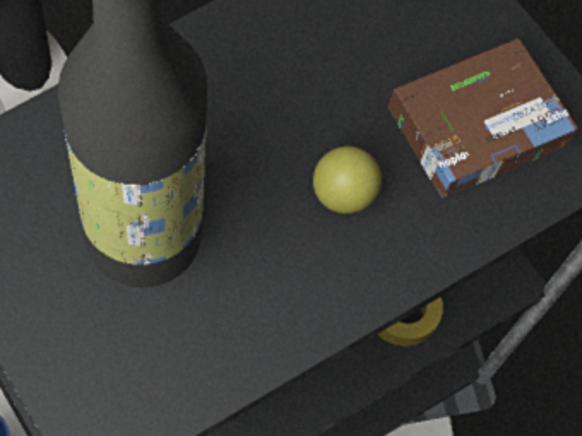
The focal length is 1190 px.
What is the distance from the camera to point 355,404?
97.8 cm

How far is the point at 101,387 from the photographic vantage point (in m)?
0.725

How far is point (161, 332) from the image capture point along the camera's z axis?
74.3cm

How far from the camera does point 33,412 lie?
2.343ft

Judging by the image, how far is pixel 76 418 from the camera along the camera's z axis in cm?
71.5
